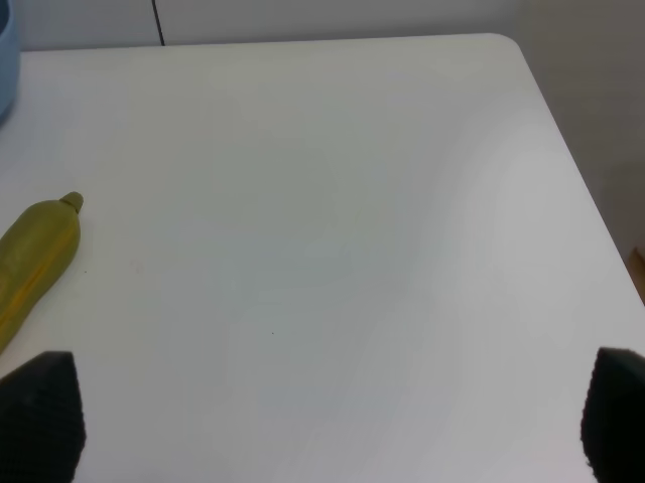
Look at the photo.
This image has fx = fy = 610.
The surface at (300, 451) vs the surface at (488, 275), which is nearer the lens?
The surface at (300, 451).
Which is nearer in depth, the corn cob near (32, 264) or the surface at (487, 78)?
The corn cob near (32, 264).
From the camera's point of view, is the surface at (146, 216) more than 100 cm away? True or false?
False.
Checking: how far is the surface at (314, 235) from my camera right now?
Approx. 51.2 cm.
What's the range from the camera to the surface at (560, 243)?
Approx. 51.1 cm.
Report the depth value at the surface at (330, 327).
Approx. 45.4 cm.
